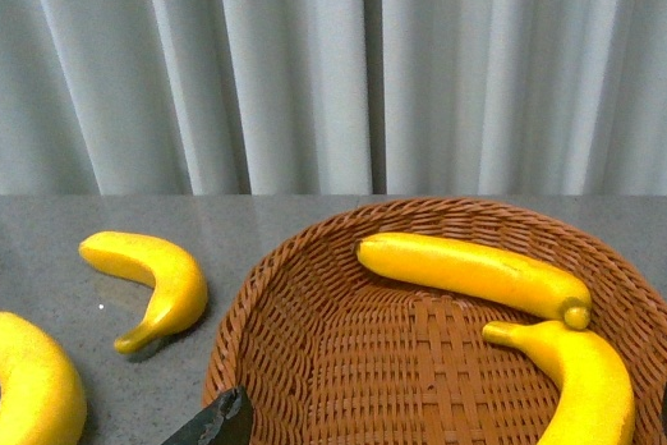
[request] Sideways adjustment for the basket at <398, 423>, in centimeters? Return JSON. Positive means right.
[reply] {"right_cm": -1.0}
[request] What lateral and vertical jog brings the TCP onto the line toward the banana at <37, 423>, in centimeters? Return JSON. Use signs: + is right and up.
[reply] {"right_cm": -19.7, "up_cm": -12.5}
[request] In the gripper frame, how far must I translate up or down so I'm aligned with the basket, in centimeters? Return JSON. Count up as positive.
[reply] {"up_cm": -14.7}
